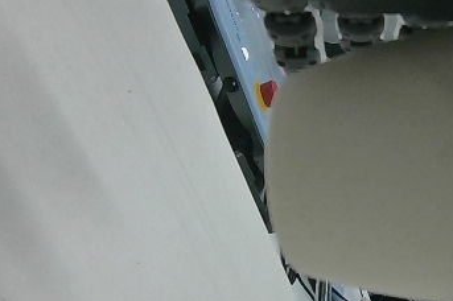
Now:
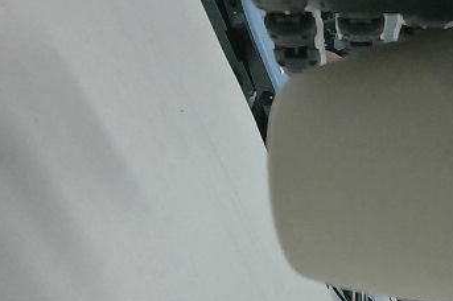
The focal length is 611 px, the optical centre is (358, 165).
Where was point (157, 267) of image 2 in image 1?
[94, 253]
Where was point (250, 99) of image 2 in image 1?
[212, 86]
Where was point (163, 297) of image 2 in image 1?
[99, 285]
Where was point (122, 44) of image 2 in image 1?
[63, 18]
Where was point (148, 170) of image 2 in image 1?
[88, 152]
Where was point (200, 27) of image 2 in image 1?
[156, 7]
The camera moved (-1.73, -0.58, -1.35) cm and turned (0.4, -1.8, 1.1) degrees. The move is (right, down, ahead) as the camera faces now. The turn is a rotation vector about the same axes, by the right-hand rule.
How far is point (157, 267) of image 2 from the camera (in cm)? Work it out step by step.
Same point in image 1: (94, 253)
Lens distortion: small
With the camera's turn undone = (94, 253) rotated by (-0.4, 1.8, -1.1) degrees = (118, 261)
Shift in x = 118 - 157 = -39 px
Pixels from centre = 118 - 358 = -240 px
Depth = (focal length · move right - pixels from centre · move ahead) / shift = (611 · (-1.73) - (-240) · (-1.35)) / (-39) = (-1057.03 - 324) / (-39) = -1381.03 / (-39) = 35.4 cm
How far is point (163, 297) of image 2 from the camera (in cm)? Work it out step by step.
Same point in image 1: (99, 285)
Lens distortion: small
With the camera's turn undone = (99, 285) rotated by (-0.4, 1.8, -1.1) degrees = (123, 293)
Shift in x = 123 - 163 = -40 px
Pixels from centre = 123 - 358 = -235 px
Depth = (focal length · move right - pixels from centre · move ahead) / shift = (611 · (-1.73) - (-235) · (-1.35)) / (-40) = (-1057.03 - 317.25) / (-40) = -1374.28 / (-40) = 34.4 cm
